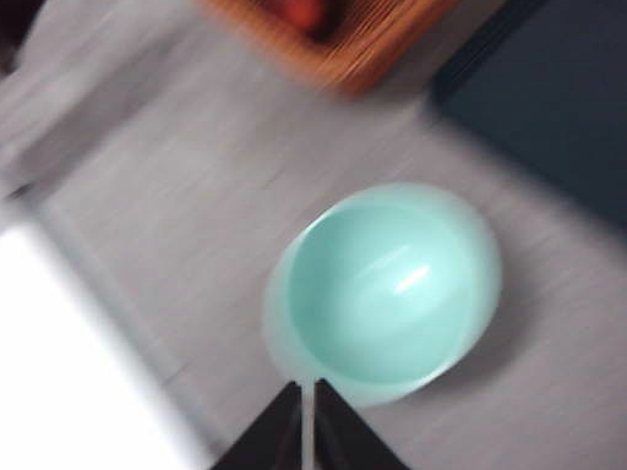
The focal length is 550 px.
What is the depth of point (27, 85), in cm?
55.9
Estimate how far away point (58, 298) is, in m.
0.438
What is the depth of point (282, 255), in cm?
39.7
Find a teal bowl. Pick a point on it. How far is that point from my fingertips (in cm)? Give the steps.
Where the fingertips would meet: pixel (309, 398), depth: about 12.3 cm
Teal bowl: pixel (383, 293), depth: about 35.8 cm
Forward = object depth - fingertip depth = 35.8 - 12.3 = 23.5 cm
Right of the fingertips: about 5.0 cm
Down from the fingertips: about -1.2 cm
Straight-line distance = sqrt(forward^2 + right^2 + down^2) = sqrt(23.5^2 + 5.0^2 + (-1.2)^2) = 24.1 cm
